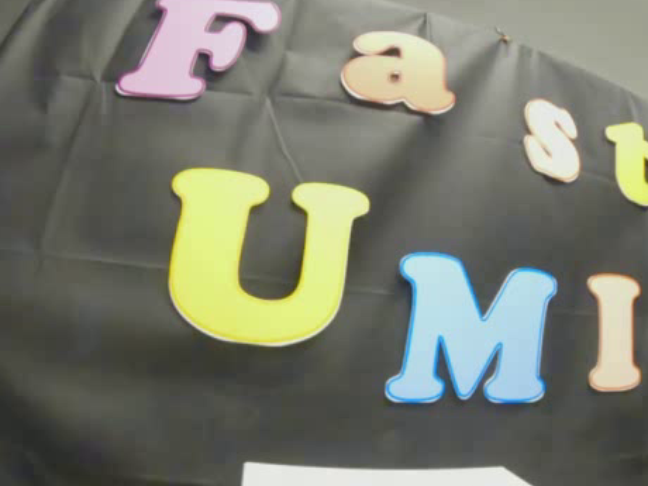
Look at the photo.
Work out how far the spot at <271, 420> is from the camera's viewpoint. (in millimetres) ~707 millimetres.
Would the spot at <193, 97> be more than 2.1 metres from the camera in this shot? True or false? False.
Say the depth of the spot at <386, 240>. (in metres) ~0.863 metres.
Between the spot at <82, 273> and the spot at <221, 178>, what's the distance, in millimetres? ~318 millimetres.
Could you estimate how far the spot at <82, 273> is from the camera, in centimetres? ~69.8 centimetres.
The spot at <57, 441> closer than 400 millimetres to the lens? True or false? False.
